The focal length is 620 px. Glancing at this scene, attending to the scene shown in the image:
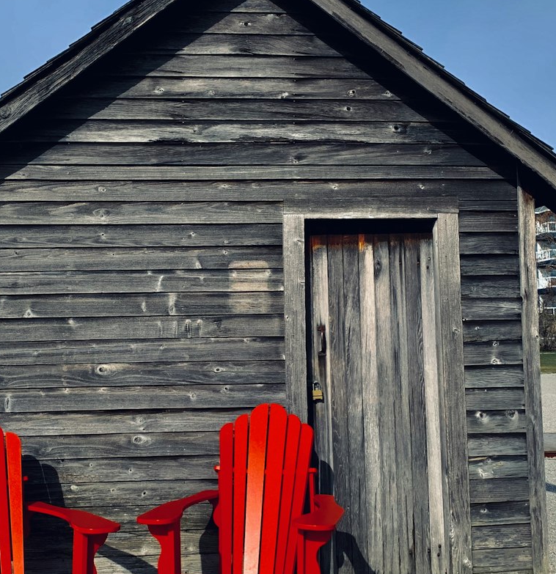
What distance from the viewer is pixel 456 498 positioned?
11.3ft

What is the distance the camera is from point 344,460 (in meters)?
3.53

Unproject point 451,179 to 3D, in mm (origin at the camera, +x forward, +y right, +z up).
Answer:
(3657, 992, 613)

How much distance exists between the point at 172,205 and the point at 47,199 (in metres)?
0.69

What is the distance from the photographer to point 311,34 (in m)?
3.65

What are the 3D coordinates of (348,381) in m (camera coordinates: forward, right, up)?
(3.58, 0.40, -0.54)

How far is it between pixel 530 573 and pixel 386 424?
1.11 metres

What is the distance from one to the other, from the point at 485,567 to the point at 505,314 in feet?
4.59

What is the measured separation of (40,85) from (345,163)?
5.58ft

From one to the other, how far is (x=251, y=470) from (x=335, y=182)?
165cm

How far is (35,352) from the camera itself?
3.31 m

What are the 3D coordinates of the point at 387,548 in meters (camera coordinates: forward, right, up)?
(3.52, 0.62, -1.48)

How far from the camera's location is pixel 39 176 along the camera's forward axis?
3399 millimetres

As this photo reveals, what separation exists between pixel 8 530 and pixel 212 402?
1.18 metres

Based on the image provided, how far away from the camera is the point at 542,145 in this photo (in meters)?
3.48

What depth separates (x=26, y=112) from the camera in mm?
3232

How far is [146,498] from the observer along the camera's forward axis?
10.8ft

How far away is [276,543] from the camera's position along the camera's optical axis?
3.02m
